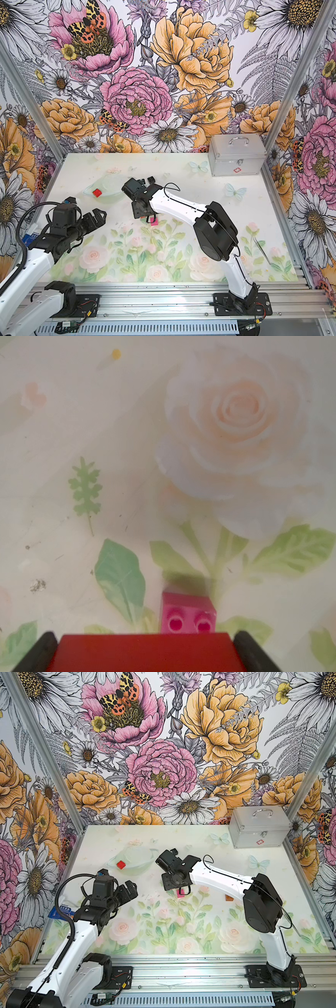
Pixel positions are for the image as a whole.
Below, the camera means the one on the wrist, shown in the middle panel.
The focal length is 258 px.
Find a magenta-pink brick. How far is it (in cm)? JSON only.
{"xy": [188, 614], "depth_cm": 15.9}
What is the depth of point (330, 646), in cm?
17.5
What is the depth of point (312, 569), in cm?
17.4
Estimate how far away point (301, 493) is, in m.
0.17
